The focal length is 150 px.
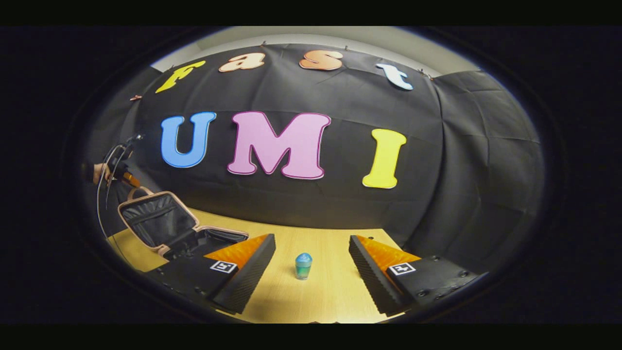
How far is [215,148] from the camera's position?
1.556 feet

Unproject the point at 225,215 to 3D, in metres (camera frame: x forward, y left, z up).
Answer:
(0.616, 0.420, -0.160)

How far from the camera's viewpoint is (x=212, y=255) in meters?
0.08

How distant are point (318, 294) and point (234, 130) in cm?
65.8

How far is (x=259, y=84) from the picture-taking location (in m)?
0.39

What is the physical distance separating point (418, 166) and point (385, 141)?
0.758 ft

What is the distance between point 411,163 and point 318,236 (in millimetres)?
549

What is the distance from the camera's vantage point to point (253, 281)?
7.3cm

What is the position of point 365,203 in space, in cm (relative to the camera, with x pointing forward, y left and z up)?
(59.1, -22.8, -8.2)

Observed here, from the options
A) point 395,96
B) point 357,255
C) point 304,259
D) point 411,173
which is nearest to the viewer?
point 357,255

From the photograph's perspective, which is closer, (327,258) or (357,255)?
(357,255)

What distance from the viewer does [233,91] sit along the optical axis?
0.39 metres

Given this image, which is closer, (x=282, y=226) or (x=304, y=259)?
(x=304, y=259)

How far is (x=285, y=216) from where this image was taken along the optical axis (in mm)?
613

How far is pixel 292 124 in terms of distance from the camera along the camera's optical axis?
455 mm

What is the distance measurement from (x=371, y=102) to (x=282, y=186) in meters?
0.51

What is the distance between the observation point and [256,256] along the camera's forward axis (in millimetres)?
92

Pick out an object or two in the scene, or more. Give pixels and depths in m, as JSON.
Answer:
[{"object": "small skin care bottle", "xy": [303, 266], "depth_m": 0.297}]
